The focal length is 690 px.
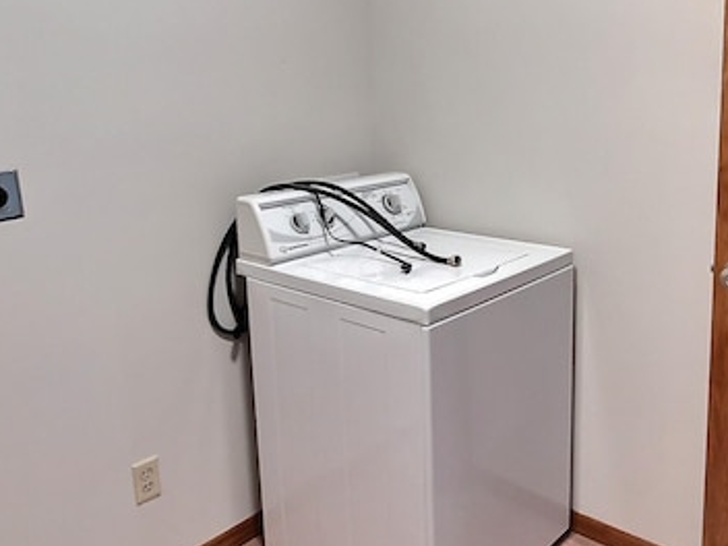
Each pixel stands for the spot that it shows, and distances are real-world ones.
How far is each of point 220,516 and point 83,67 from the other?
1285 mm

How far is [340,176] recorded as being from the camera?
221 cm

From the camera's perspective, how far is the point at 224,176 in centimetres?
191

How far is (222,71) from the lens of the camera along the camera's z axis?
186 cm

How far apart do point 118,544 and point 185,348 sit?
1.66ft

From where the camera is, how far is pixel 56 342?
1.67m

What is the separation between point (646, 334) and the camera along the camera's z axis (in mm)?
1784

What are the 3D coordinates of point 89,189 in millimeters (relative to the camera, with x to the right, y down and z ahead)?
(-645, -204, 1665)

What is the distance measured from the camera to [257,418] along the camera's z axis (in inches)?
78.9

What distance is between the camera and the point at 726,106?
54.7 inches

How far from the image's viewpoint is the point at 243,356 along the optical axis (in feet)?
6.74

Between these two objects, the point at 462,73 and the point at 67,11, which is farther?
the point at 462,73

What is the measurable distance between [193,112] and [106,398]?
0.75 meters

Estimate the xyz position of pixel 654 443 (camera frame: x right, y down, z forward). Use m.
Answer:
(0.77, 0.45, 1.84)

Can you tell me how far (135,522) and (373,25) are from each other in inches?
63.5

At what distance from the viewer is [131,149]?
172 cm

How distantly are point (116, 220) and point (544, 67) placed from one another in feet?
3.87

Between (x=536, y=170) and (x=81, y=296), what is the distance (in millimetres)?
1220

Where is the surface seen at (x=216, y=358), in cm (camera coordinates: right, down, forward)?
(-41, 23, 199)

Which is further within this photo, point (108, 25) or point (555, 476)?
point (555, 476)
